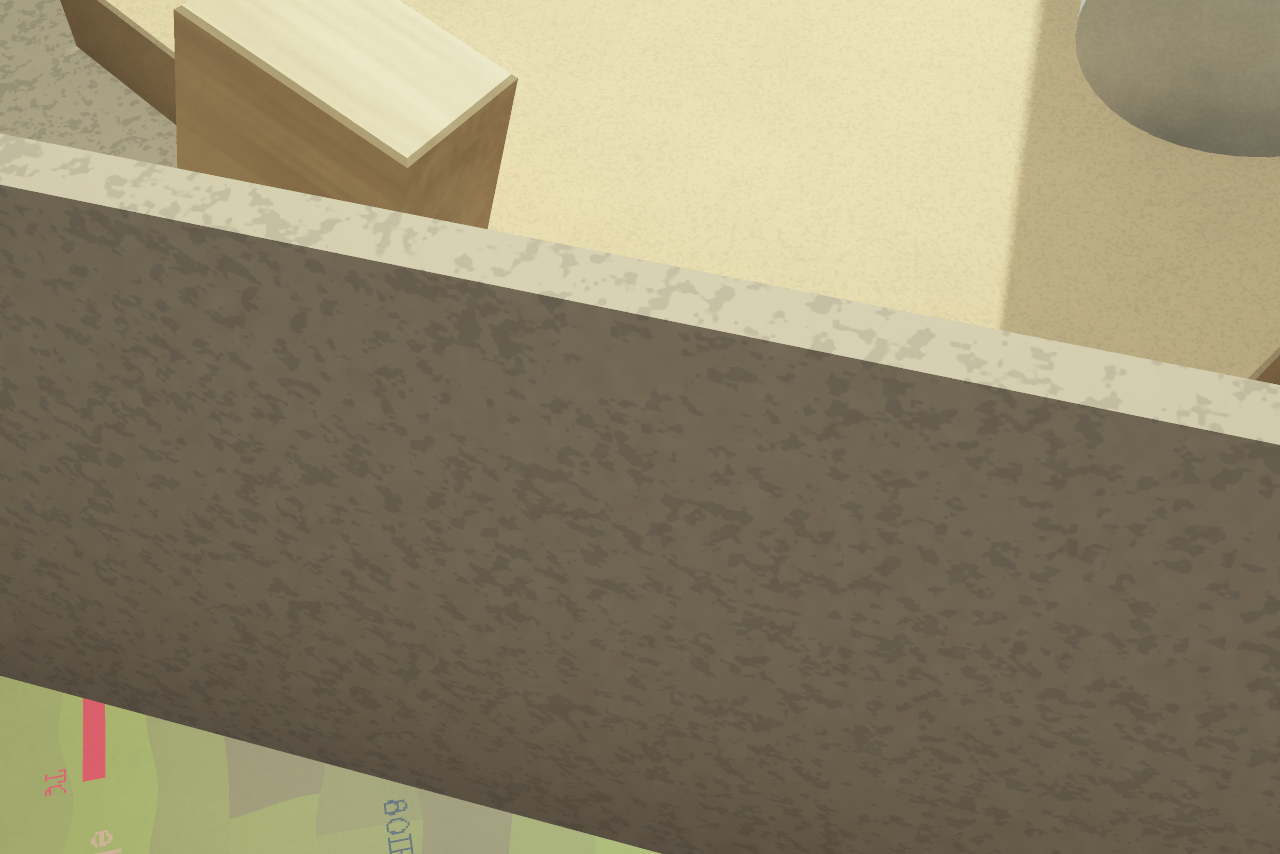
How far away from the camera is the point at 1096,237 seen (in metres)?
0.288

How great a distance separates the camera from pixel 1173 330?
274 mm

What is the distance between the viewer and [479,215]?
27.3 cm

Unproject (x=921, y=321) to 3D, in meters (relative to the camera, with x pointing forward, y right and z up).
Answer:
(0.152, 0.026, 0.010)

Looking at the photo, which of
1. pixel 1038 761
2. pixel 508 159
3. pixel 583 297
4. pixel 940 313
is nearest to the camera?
pixel 583 297

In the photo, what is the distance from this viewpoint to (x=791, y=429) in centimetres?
16.0

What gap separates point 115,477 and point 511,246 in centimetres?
7.5

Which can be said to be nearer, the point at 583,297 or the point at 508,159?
the point at 583,297

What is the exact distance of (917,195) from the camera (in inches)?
11.62

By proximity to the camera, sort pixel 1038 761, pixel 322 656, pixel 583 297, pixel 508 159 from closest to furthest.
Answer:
pixel 583 297
pixel 1038 761
pixel 322 656
pixel 508 159

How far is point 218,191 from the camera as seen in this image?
0.165 meters

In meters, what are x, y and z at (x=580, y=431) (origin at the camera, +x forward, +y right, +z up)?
(0.170, -0.006, 0.000)

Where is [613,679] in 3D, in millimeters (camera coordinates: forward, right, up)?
(209, -3, -32)

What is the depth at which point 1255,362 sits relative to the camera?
269 mm

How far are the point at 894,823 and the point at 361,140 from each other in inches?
4.80

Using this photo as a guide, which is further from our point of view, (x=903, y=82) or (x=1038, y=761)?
(x=903, y=82)

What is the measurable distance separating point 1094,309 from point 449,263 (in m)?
0.152

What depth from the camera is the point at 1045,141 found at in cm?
30.3

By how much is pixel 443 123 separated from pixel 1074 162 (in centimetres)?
12.2

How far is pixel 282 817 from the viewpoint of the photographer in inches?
9.93

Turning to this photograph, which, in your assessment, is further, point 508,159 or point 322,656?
point 508,159

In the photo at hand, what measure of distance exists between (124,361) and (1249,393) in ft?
0.390

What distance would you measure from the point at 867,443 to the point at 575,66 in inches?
7.09
